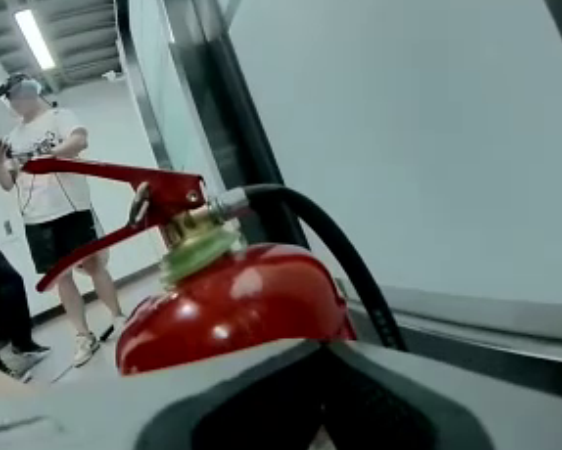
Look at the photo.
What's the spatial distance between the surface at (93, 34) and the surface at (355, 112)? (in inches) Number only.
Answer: 149.6
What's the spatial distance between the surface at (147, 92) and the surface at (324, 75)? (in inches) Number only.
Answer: 94.9
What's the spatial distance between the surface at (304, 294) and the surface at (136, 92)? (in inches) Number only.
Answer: 111.1
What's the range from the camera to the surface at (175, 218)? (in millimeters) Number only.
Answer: 156
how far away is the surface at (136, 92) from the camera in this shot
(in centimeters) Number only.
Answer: 236.4
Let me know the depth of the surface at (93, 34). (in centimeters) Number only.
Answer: 273.8
